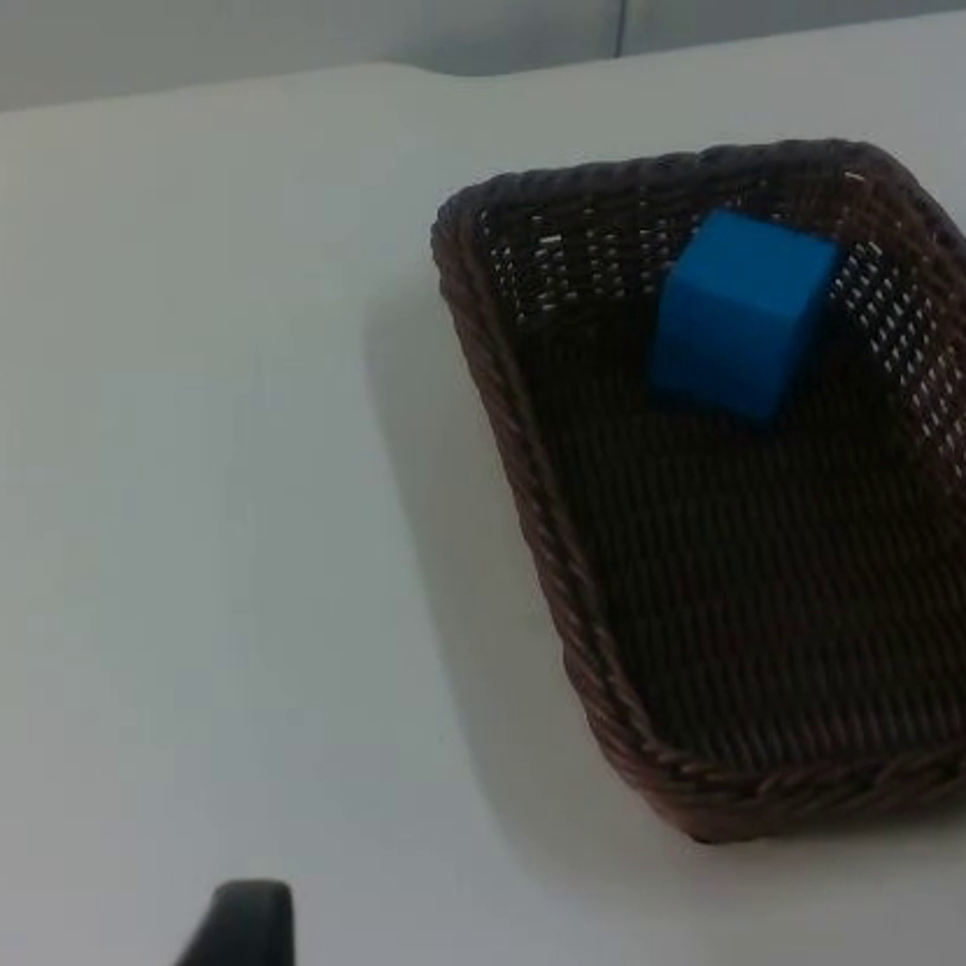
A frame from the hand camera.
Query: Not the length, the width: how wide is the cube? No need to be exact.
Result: 2 inches
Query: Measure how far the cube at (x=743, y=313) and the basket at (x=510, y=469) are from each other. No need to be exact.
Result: 5 inches
